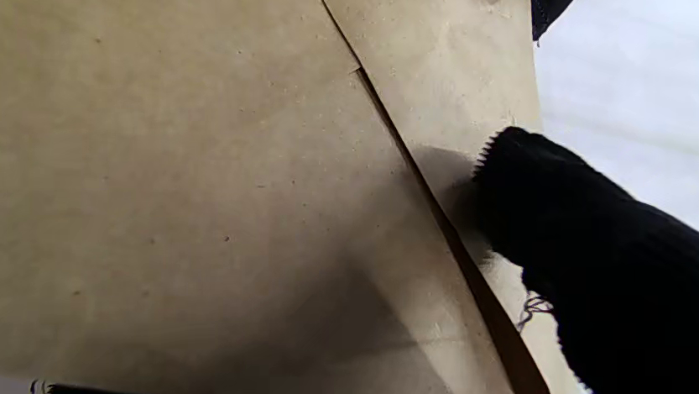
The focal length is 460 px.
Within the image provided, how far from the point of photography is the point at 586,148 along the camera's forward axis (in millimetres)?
637

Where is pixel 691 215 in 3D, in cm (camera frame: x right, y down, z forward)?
(46.2, 2.5, 59.8)

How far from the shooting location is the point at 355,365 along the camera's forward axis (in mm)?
90

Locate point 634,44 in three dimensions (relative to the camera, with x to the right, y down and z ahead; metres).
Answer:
(0.489, -0.260, 0.760)

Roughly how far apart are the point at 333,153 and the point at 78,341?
0.195 ft

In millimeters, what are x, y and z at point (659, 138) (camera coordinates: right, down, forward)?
(462, -87, 660)

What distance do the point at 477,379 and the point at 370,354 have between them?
28mm

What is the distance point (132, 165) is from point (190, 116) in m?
0.014

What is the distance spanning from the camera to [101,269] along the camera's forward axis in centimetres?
7.7

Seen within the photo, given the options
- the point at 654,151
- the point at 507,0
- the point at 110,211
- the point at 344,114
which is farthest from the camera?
the point at 654,151

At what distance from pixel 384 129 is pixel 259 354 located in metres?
0.059

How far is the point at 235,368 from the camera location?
0.266 feet

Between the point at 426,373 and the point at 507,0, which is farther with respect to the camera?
the point at 507,0

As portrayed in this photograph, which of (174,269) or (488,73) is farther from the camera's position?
(488,73)

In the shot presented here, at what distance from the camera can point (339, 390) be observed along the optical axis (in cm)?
8.7

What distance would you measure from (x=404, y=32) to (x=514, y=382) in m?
0.093

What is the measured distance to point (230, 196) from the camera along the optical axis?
0.297 feet

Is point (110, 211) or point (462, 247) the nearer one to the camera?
point (110, 211)

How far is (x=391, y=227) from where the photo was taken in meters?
0.104

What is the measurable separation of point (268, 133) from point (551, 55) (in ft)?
2.459

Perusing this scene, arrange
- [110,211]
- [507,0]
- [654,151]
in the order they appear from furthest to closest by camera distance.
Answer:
1. [654,151]
2. [507,0]
3. [110,211]

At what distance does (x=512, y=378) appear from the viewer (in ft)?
0.346

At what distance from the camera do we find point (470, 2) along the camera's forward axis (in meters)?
0.140
